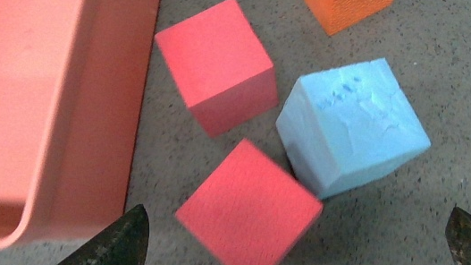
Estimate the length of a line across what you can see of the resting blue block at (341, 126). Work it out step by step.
True size: about 8.0 cm
Edges: (286, 150), (405, 99)
Apparent size = sqrt((405 - 286)^2 + (150 - 99)^2) = 129 px
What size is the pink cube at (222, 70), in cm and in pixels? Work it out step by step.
True size: about 7.8 cm
Edges: (196, 15), (246, 120)
Apparent size = sqrt((246 - 196)^2 + (120 - 15)^2) = 116 px
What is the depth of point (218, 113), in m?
0.235
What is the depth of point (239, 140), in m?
0.266
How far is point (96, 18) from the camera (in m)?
0.209
